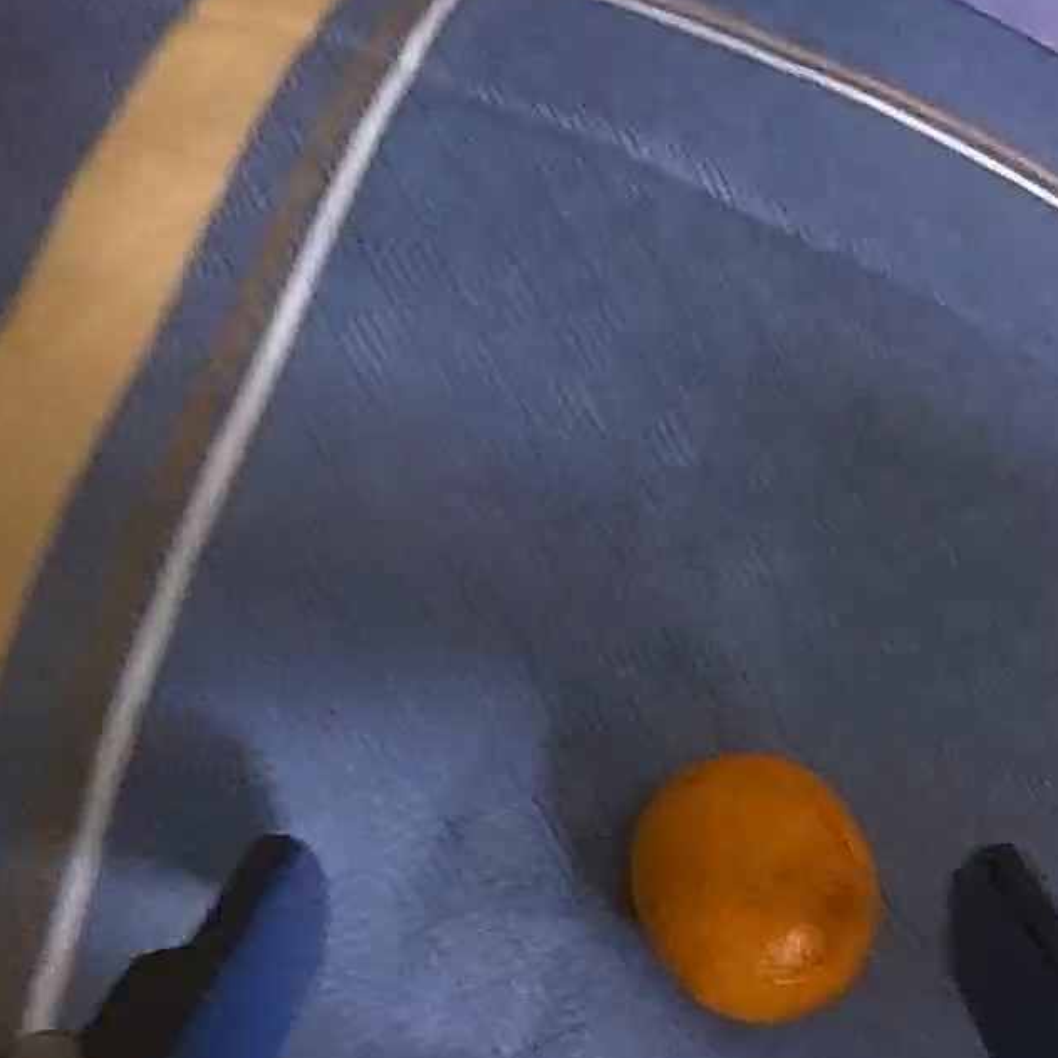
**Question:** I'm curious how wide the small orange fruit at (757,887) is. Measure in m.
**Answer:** about 0.030 m

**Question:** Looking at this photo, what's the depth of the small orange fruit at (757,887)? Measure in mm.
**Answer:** about 118 mm

